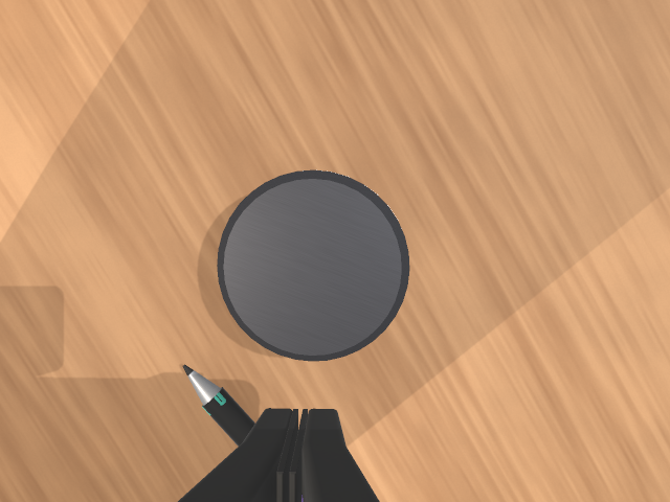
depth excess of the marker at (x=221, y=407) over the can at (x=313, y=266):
30 mm
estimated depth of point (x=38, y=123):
230 mm
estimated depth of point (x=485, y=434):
239 mm
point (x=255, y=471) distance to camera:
86 mm
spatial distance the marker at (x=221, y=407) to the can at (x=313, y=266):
91 mm
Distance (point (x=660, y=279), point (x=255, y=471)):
229 mm
